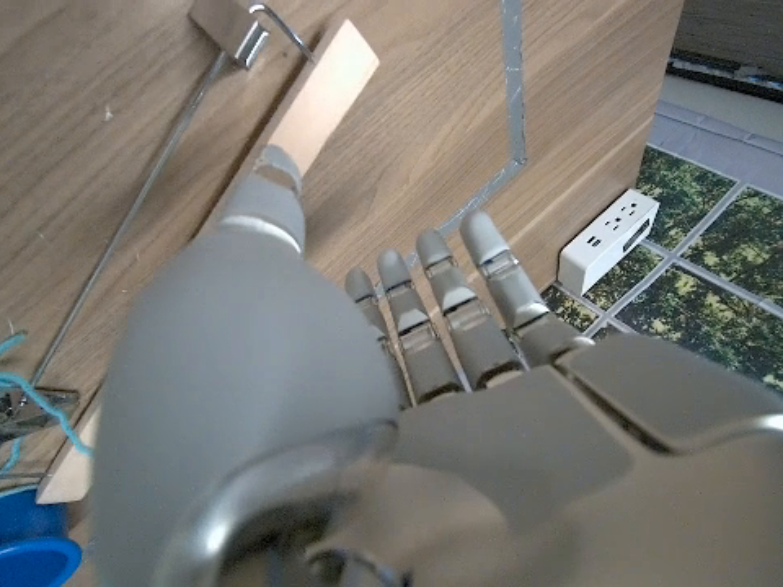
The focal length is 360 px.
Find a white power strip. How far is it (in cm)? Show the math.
Location: (622, 225)
Edge pixels: (592, 224), (622, 256)
Span in pixels = √((622 - 592)² + (256 - 224)²) = 44 px
Physical span ≈ 6.3 cm
Distance = focal length × physical span / span in pixels = 360 × 6.3 / 44 = 51.5 cm
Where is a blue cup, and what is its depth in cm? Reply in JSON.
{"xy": [5, 547], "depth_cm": 23.0}
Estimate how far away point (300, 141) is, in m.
0.211
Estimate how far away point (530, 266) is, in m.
0.504
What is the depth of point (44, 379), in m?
0.226
